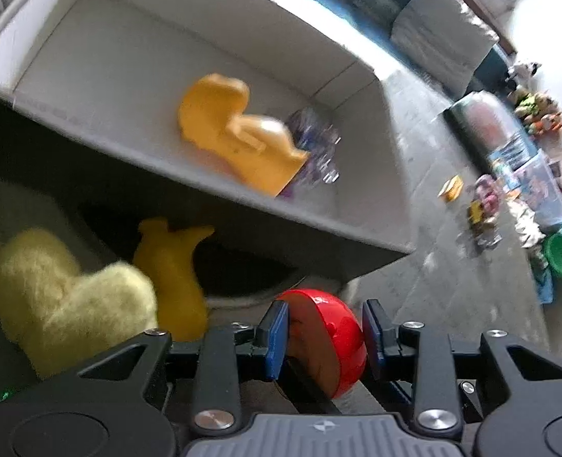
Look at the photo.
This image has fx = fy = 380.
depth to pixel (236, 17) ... 28.7 centimetres
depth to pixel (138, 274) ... 14.3 centimetres
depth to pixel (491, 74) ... 200.2 centimetres
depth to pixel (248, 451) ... 5.6 centimetres
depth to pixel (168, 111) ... 25.5 centimetres
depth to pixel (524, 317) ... 49.4 centimetres
